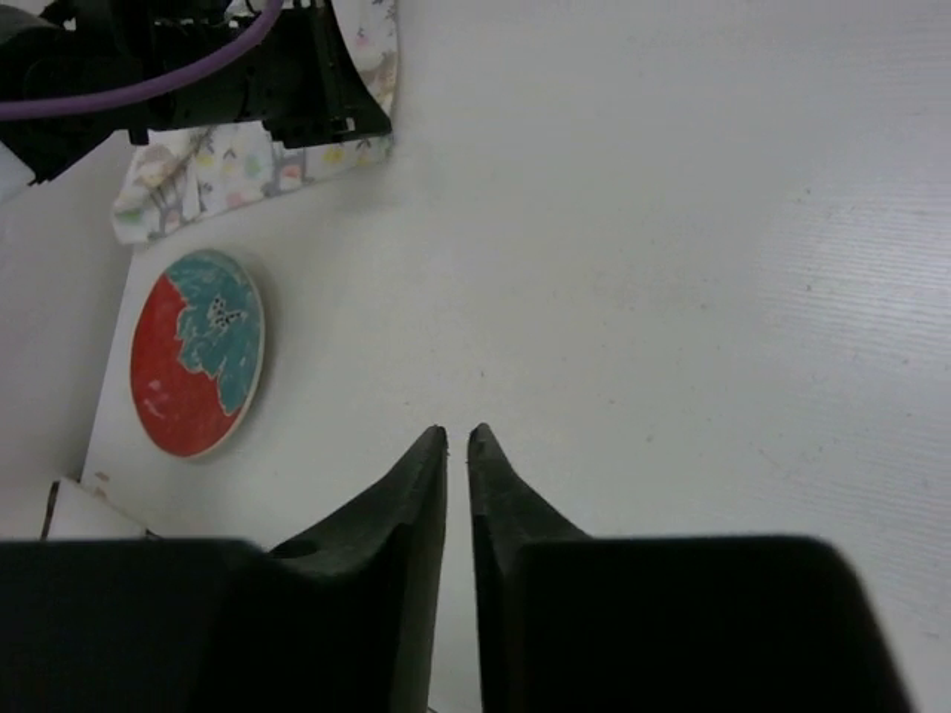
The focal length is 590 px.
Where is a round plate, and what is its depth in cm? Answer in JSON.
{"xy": [199, 330], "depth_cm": 61.1}
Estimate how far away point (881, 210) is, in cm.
32.3
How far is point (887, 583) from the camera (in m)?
0.30
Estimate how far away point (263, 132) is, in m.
0.61
